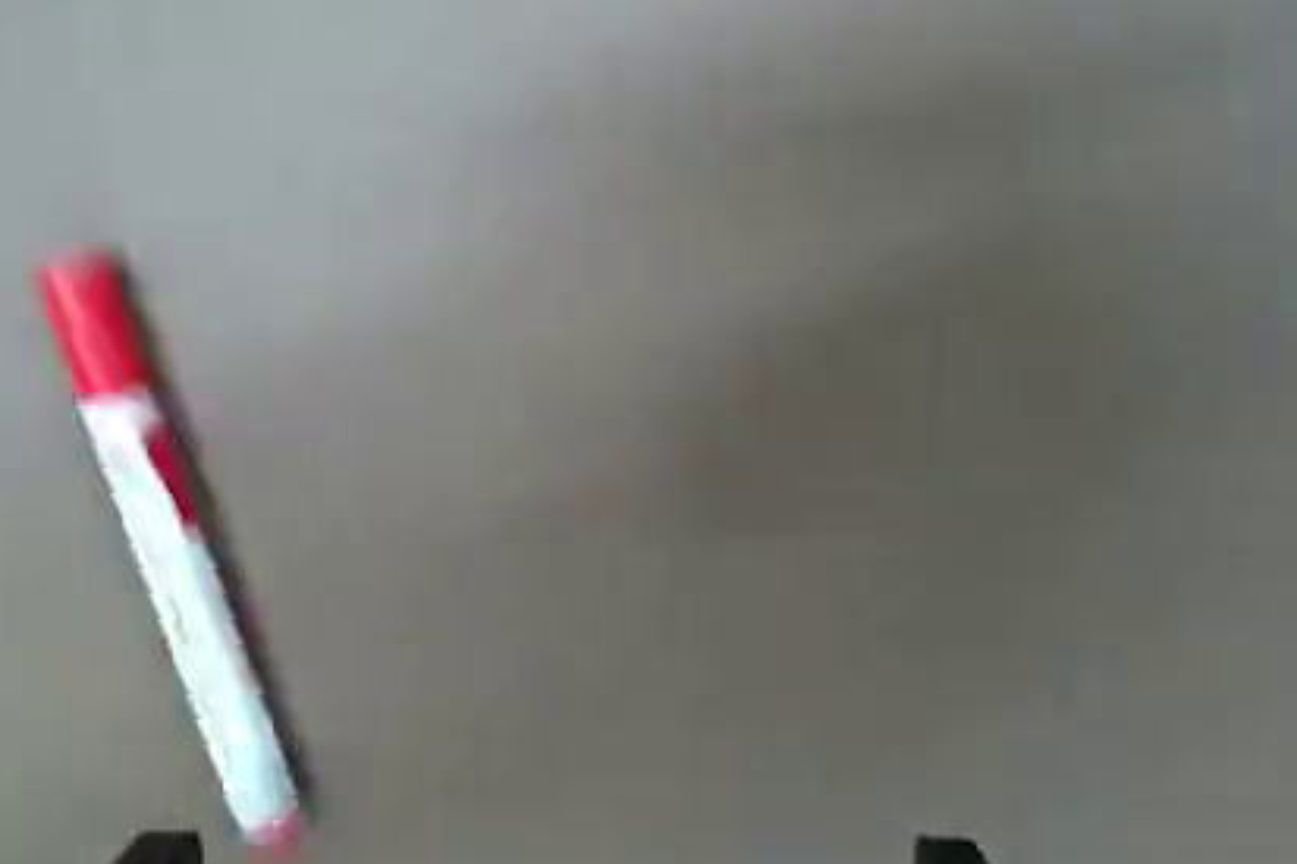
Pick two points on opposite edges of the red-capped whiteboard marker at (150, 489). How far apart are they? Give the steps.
Real size: about 14.3 cm
Endpoints: (73, 260), (273, 852)
Size in the image = sqrt((273 - 73)^2 + (852 - 260)^2) = 625 px
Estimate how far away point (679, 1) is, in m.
0.239
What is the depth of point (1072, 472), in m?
0.266
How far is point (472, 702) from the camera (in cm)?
28.4
